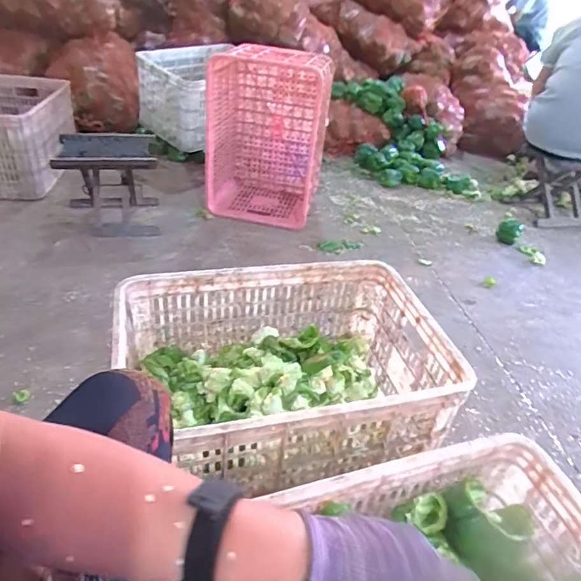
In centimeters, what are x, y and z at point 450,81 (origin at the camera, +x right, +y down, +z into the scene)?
(86.4, -113.3, 256.9)

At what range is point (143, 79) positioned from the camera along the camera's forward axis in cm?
196.6

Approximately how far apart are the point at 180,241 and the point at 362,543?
1.298m

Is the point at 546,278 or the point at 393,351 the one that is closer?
the point at 393,351

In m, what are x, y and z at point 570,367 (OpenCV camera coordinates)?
(0.704, 0.194, 1.192)

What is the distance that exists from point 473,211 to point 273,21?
4.109ft

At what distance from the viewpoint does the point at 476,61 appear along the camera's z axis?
253.6 cm

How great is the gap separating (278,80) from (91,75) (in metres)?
1.225

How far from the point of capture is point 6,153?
5.269ft

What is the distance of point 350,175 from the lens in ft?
7.011

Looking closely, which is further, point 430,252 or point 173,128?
point 173,128

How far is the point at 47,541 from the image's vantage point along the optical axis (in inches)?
10.40

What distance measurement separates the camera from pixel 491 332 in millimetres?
1281

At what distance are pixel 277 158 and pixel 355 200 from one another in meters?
0.358

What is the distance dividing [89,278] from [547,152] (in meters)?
1.674

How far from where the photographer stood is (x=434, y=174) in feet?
6.796

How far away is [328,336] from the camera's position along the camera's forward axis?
1.003 m

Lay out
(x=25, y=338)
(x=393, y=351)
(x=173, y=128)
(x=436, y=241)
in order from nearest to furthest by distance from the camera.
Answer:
1. (x=393, y=351)
2. (x=25, y=338)
3. (x=436, y=241)
4. (x=173, y=128)

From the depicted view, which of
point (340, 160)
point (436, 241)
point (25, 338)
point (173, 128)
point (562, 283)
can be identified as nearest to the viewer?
point (25, 338)

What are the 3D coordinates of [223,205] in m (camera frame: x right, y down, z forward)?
(-0.253, -0.320, 1.787)

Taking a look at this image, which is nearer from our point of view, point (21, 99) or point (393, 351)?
point (393, 351)

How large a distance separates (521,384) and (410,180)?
3.753 feet

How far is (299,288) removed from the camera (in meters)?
0.949
